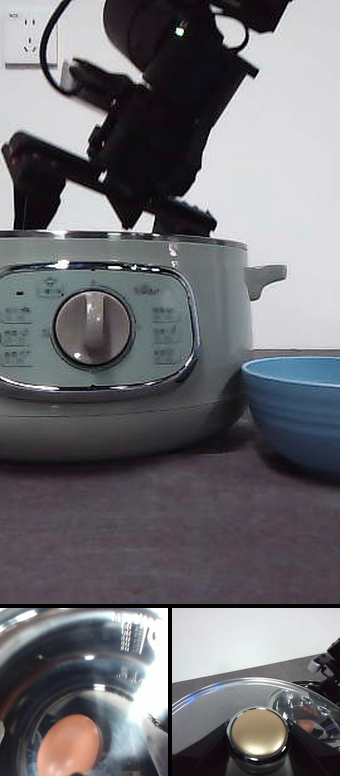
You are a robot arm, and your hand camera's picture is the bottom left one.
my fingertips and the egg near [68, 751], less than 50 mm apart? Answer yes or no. yes
